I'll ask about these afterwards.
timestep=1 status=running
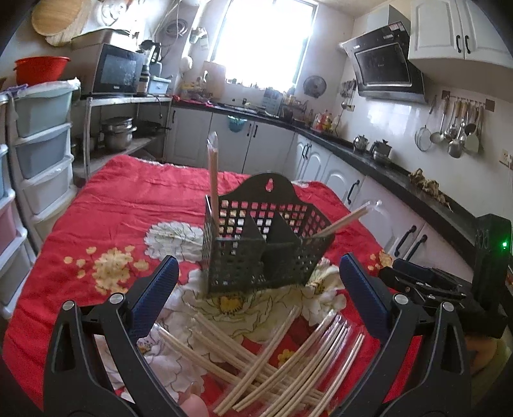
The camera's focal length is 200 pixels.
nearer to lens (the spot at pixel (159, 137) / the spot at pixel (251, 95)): The spot at pixel (159, 137)
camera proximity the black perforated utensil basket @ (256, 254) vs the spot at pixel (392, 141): The black perforated utensil basket @ (256, 254)
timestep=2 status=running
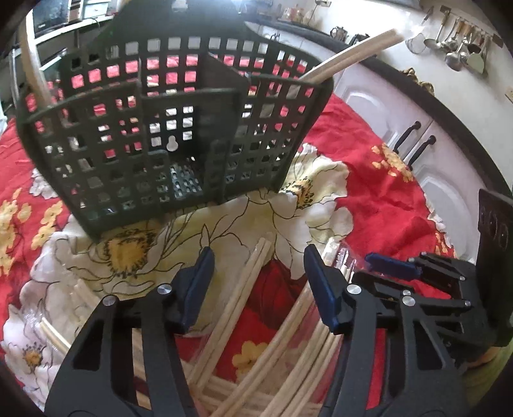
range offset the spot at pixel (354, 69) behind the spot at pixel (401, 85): 15.7 centimetres
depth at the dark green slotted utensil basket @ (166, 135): 15.5 centimetres
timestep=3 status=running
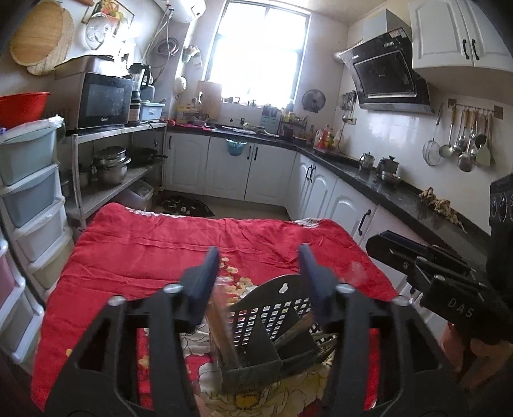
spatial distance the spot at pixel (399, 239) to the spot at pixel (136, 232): 53.2 centimetres
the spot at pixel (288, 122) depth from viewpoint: 214.9 centimetres
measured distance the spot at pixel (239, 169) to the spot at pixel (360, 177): 118.3 centimetres
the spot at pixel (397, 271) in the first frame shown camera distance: 15.0 centimetres
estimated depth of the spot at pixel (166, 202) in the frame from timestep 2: 12.6 centimetres
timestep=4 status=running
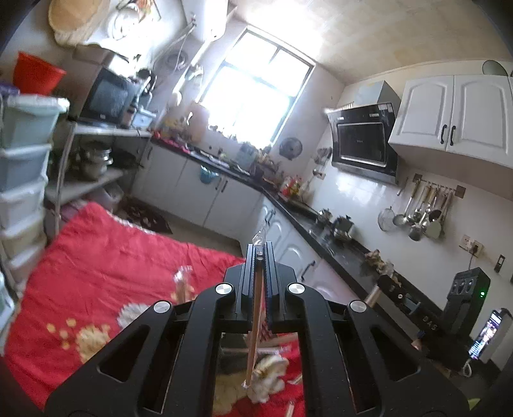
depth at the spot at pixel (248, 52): 214.3 centimetres
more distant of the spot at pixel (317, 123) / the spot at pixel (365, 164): The spot at pixel (317, 123)
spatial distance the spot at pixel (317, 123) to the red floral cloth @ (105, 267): 276.6 centimetres
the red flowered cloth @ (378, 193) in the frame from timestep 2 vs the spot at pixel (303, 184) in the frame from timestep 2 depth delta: 4.9 centimetres
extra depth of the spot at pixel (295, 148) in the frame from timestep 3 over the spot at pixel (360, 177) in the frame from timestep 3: 88.5 centimetres
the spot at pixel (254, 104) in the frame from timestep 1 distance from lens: 218.3 centimetres
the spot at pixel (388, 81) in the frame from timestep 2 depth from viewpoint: 38.9 centimetres
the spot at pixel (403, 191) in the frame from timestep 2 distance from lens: 25.1 centimetres
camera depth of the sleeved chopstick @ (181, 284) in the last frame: 24.4 centimetres
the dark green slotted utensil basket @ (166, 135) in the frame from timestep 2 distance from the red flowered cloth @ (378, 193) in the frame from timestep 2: 26.1 centimetres
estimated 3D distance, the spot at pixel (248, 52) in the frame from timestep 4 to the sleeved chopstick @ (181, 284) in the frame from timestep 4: 292.3 centimetres
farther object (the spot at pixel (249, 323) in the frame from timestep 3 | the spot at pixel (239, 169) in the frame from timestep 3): The spot at pixel (239, 169) in the frame from timestep 3
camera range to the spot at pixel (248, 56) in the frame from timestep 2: 13.2 centimetres
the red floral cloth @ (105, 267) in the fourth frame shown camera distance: 35.5 centimetres
